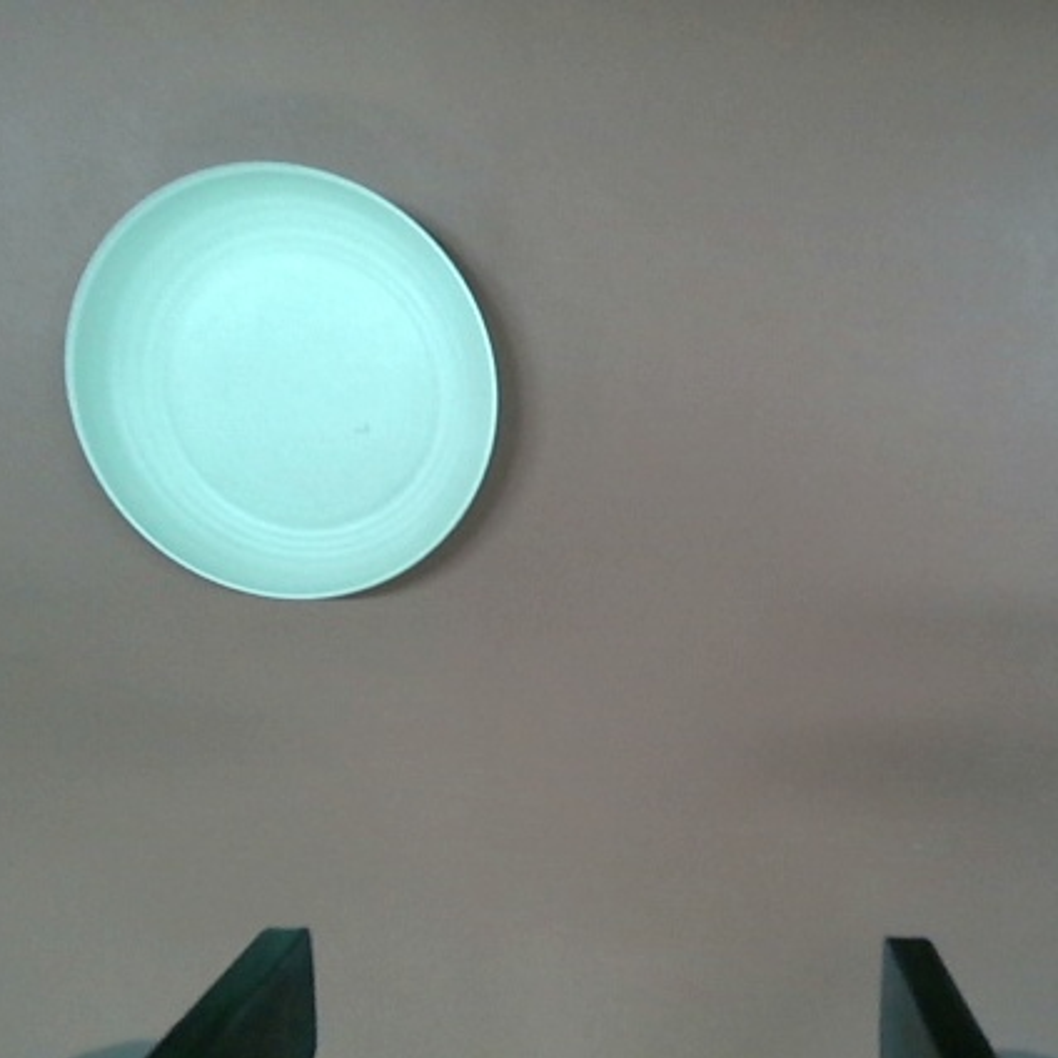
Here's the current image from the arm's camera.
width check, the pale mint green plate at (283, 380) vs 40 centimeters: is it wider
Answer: no
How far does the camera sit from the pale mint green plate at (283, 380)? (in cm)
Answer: around 52.9 centimeters
